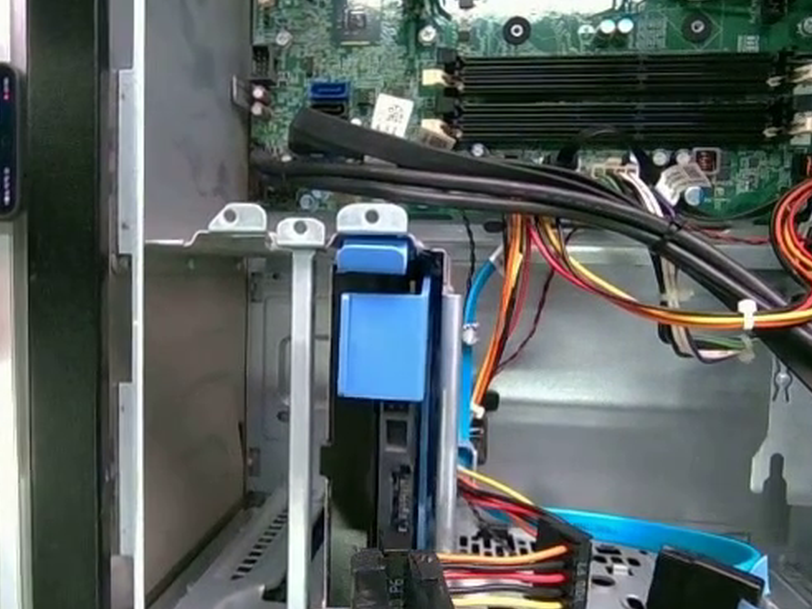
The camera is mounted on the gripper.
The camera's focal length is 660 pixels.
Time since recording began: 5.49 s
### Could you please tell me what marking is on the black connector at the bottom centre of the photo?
The characters "P6"

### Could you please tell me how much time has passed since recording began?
5.49 s

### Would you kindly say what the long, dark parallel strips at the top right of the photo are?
They are memory slots on a computer motherboard.

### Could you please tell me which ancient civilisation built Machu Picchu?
The Inca

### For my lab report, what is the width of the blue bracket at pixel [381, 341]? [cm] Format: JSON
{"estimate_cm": 2.2}

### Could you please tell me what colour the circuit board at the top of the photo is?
The circuit board is green.

